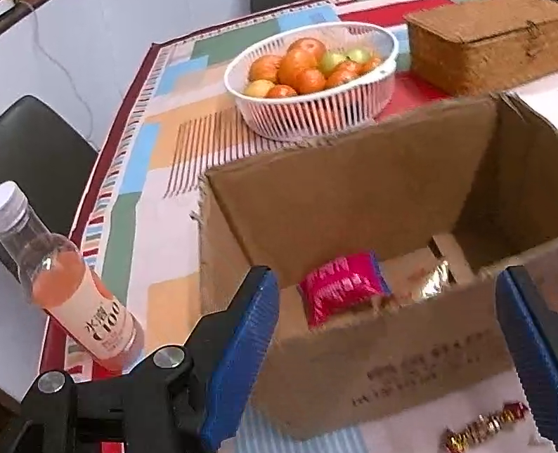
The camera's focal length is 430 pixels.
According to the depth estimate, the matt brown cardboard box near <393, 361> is 22.0 cm from the camera.
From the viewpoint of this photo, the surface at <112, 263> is 49.4 cm away.
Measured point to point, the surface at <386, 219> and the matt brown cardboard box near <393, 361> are 15.4 cm apart.
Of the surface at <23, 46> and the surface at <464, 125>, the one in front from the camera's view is the surface at <464, 125>.
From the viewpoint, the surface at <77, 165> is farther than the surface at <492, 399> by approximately 61.3 cm.
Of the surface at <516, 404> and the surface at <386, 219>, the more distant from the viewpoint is the surface at <386, 219>.
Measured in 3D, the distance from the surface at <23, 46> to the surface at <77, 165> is 68.7 cm.
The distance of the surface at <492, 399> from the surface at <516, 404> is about 2.5 cm.
